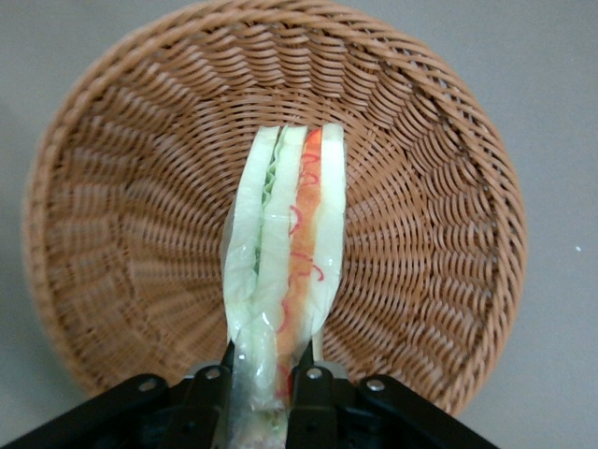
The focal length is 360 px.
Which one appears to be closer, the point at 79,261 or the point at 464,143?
the point at 464,143

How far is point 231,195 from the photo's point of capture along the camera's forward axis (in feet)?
0.795

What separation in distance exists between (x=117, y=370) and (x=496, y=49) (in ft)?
1.072

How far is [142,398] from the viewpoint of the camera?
4.08 inches

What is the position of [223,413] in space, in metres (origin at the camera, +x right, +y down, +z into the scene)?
(-0.021, 0.050, 0.099)

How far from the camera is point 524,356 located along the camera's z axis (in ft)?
0.879

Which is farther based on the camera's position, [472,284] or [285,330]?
[472,284]

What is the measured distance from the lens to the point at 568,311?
260 mm

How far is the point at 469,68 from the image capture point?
0.763ft

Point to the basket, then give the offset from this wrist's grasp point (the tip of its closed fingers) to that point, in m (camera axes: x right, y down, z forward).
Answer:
[112, 234], offset (-0.120, -0.049, 0.089)

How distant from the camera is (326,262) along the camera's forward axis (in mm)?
148

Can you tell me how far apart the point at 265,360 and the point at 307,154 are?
0.091 m

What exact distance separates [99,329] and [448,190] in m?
0.245

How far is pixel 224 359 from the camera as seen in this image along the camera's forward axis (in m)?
0.130

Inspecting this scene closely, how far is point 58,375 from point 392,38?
34.1 centimetres

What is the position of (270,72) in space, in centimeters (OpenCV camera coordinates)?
(-1.9, -9.4, 21.7)

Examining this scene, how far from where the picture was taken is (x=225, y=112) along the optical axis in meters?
0.233

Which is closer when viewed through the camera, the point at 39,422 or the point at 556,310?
the point at 556,310

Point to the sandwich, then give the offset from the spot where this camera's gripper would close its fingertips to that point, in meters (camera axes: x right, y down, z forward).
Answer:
(285,253), offset (0.006, -0.042, -0.016)
